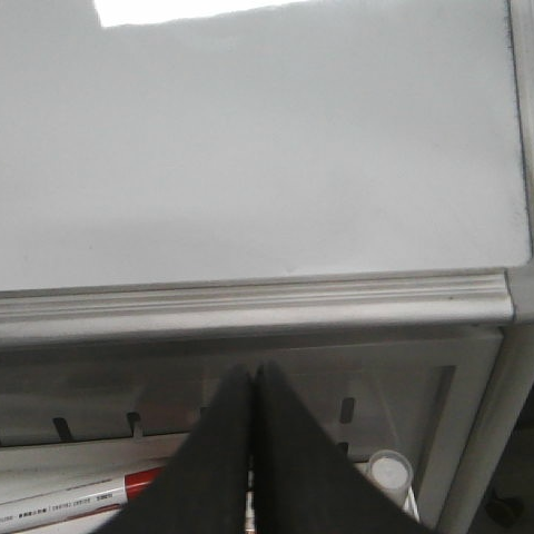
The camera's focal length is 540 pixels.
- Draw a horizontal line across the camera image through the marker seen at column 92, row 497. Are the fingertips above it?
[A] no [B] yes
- B
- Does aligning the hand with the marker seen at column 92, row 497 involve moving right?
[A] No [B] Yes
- A
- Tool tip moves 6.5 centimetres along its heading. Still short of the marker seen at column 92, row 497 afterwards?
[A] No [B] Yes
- B
